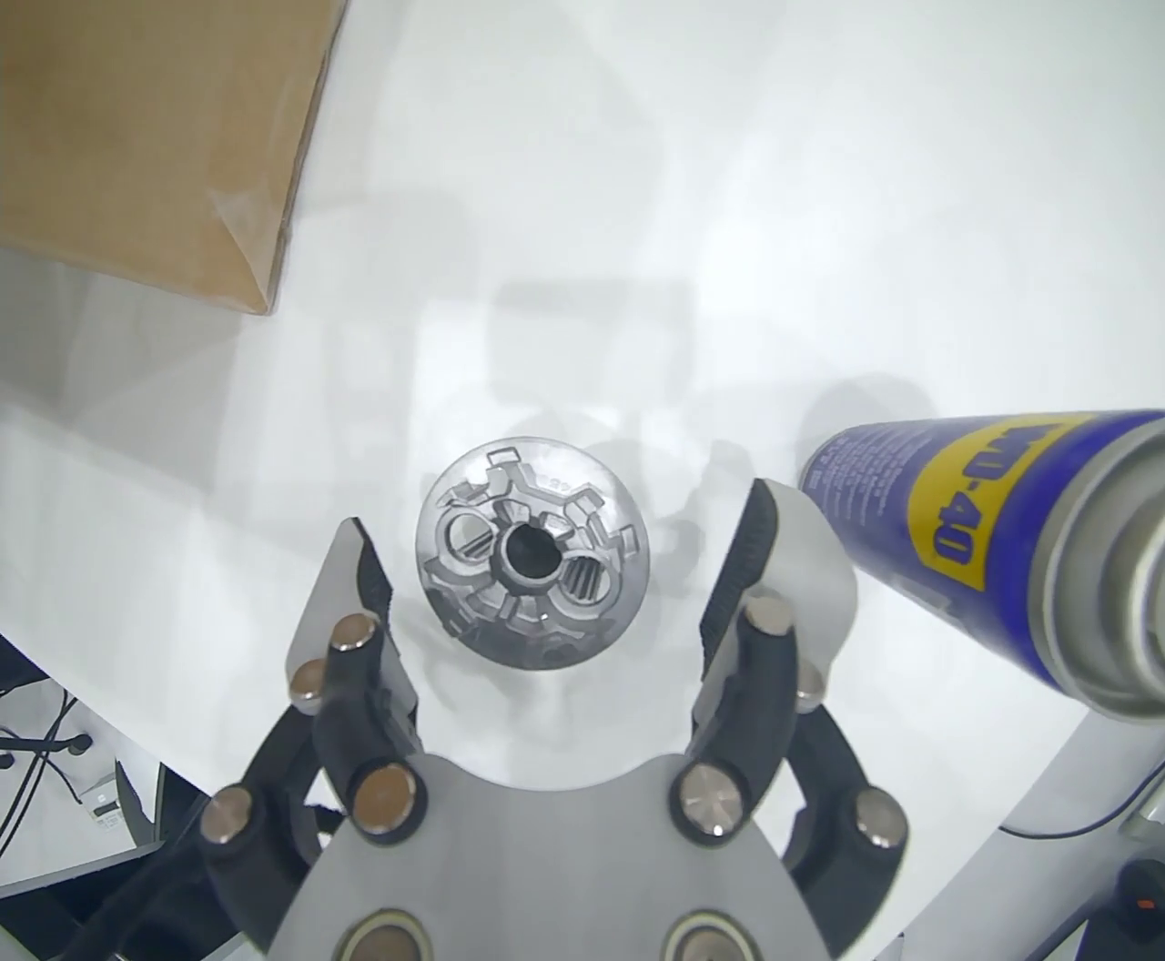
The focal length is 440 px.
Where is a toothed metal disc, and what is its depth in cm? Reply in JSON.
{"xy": [531, 541], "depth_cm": 11.1}
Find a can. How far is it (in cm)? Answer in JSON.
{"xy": [1025, 529], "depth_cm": 6.2}
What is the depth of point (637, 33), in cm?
13.0
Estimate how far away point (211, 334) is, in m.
0.177
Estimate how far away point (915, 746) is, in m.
0.151
